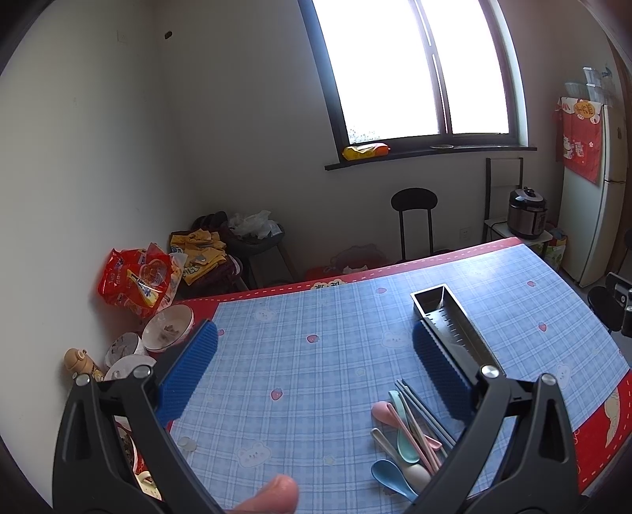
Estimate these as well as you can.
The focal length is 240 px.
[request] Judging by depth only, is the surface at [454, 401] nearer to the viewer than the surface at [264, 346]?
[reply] Yes.
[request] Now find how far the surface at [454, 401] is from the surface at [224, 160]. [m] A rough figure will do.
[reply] Approx. 1.43 metres.
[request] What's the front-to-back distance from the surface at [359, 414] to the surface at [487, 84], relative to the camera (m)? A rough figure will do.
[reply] Approx. 0.70 metres.
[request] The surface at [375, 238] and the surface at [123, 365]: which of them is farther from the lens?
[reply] The surface at [375, 238].
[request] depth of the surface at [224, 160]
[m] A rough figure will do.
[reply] Approx. 1.24 metres.
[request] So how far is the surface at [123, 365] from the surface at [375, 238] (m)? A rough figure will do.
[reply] Approx. 1.39 metres.
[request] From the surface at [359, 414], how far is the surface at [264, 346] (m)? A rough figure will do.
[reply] Approx. 0.29 metres.
